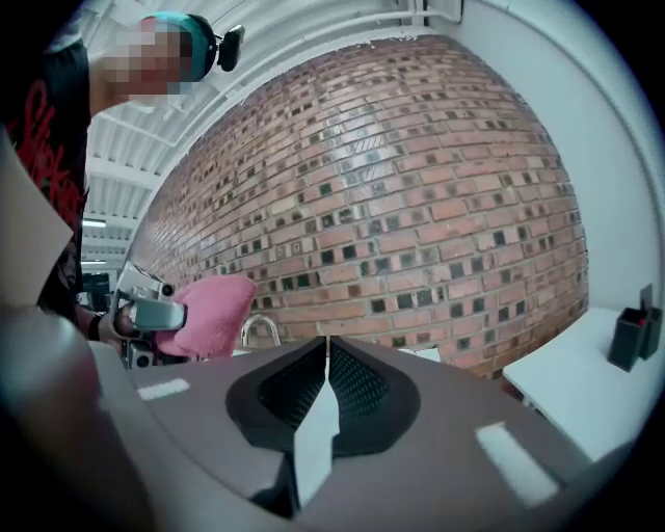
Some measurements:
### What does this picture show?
A fisheye view over a gripper's black fingertips shows a person in a cap and dark top on the left, a device gripping a pink cloth, a brick wall, and a white table on the right.

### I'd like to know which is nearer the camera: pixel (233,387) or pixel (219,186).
pixel (233,387)

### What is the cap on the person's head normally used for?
It is worn to cover the head and help keep off the sun.

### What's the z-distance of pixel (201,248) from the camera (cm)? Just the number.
79.2

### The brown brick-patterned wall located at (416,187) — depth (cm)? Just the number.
43.6

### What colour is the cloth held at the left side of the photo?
Pink

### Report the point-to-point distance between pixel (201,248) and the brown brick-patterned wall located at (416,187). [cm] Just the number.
112.0

